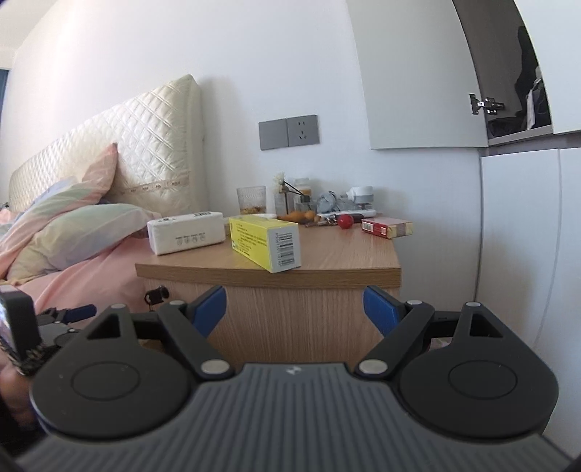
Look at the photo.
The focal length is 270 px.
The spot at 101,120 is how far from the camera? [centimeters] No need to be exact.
77 centimeters
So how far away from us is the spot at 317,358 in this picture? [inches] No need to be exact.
13 inches
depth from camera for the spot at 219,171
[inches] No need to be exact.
32 inches
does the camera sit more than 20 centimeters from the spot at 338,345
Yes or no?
Yes
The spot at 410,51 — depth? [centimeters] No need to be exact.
59 centimeters
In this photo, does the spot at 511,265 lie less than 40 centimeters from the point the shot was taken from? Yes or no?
No
